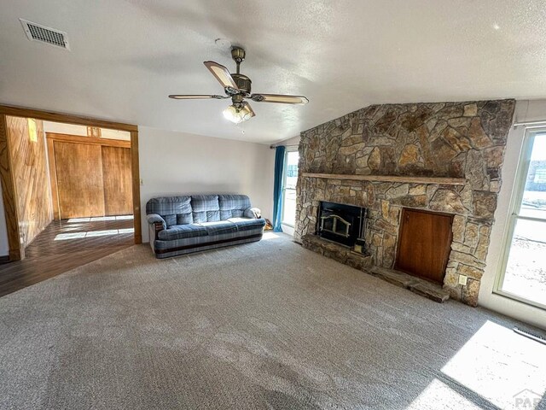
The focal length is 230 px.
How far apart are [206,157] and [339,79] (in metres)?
3.48

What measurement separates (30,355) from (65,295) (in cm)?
97

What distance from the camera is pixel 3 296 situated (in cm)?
258

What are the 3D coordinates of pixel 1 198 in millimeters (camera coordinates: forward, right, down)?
(3371, -3947, -93)

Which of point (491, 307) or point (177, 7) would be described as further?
point (491, 307)

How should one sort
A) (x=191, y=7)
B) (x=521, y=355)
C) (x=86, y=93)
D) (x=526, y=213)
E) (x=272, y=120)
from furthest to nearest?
1. (x=272, y=120)
2. (x=86, y=93)
3. (x=526, y=213)
4. (x=521, y=355)
5. (x=191, y=7)

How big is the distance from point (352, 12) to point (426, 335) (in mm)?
2868

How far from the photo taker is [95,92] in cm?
306

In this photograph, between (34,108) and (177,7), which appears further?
(34,108)

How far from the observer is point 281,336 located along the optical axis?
86.0 inches

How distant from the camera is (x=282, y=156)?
5.74 metres

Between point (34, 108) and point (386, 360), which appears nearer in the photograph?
point (386, 360)

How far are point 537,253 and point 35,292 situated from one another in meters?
5.67

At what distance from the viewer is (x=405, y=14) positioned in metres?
1.58

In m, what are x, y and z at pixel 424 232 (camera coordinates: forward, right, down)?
(3.32, 2.17, 0.40)

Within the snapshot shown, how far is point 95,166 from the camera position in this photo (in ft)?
21.2

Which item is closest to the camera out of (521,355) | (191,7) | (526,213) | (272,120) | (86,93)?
(191,7)

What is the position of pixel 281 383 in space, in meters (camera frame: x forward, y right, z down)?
(1.68, 0.06, 1.30)

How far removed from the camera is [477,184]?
2811 mm

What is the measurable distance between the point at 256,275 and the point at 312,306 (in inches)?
40.2

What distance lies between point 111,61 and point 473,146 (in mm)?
4218

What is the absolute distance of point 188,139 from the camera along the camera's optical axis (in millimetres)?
5004

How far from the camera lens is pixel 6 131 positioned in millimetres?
3324
